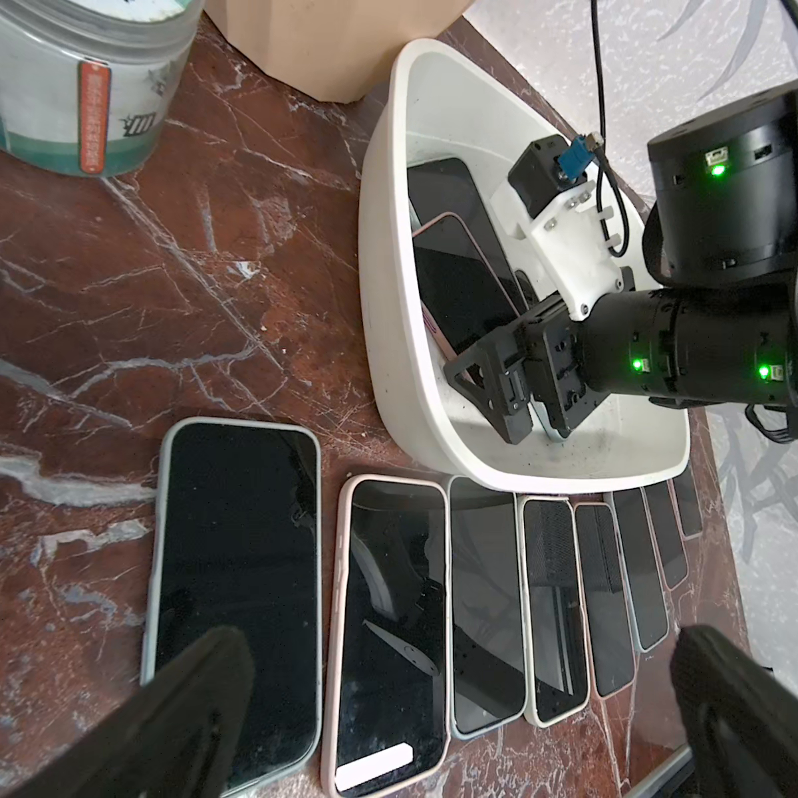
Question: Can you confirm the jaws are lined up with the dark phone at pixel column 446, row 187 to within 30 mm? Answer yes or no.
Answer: no

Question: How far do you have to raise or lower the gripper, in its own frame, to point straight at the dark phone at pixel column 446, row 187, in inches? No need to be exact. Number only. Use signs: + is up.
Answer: 3

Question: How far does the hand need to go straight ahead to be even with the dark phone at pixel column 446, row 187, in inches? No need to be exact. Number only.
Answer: 13

